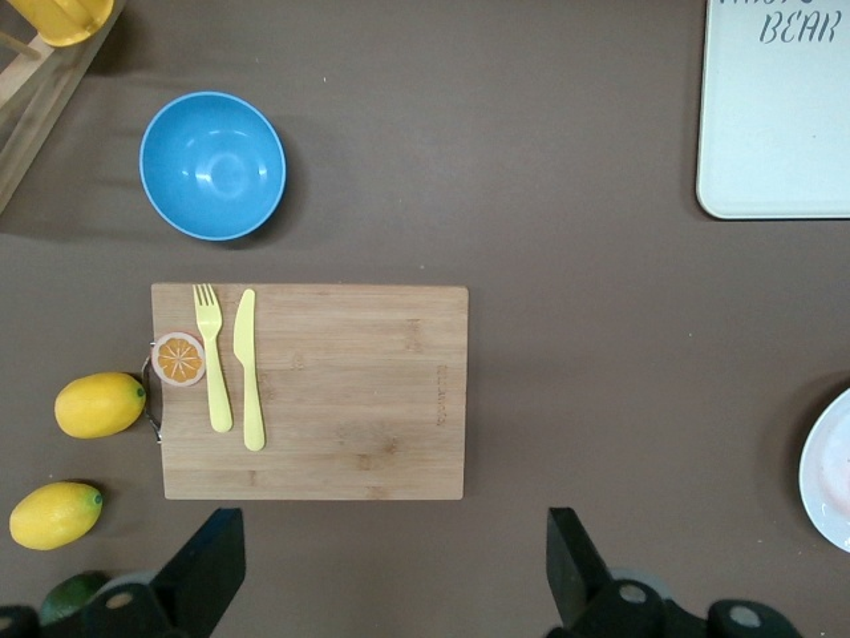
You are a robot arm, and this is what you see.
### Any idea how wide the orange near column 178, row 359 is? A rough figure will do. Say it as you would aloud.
Five centimetres

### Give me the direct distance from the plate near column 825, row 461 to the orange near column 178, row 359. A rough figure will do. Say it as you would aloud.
Seventy-four centimetres

